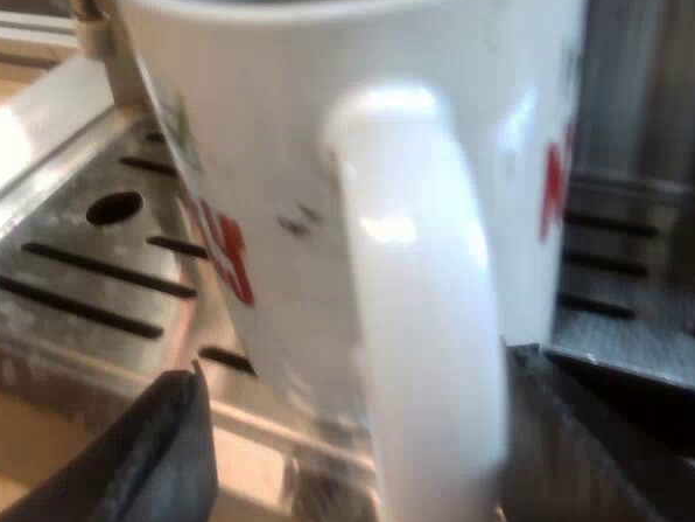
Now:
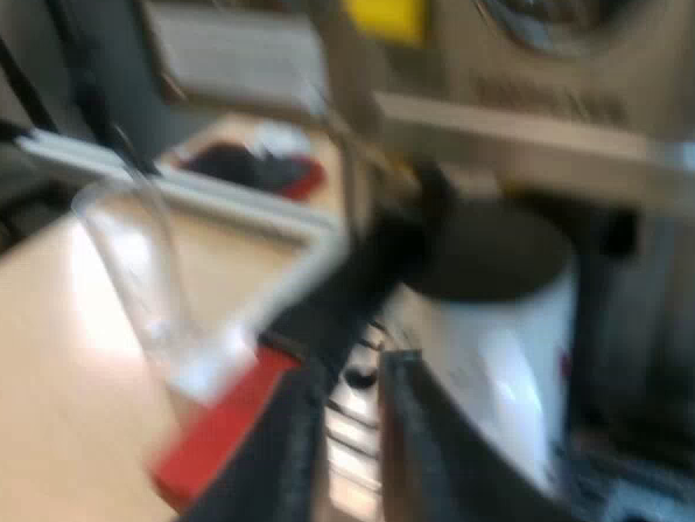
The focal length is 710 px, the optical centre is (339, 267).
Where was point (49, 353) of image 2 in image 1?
out of view
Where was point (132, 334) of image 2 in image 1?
out of view
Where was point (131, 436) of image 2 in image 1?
out of view
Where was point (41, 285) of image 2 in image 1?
out of view
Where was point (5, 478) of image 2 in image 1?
out of view
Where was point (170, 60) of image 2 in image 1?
out of view
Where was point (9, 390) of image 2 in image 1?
out of view
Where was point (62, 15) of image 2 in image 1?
out of view
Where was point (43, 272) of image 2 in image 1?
out of view
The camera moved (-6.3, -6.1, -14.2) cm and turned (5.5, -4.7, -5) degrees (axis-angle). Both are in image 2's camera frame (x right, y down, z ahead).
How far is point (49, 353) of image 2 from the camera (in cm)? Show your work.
In image 1: out of view, so can't triangulate
Estimated depth ≈ 52.1 cm
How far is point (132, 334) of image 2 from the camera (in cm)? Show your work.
In image 1: out of view, so can't triangulate
Estimated depth ≈ 52.7 cm
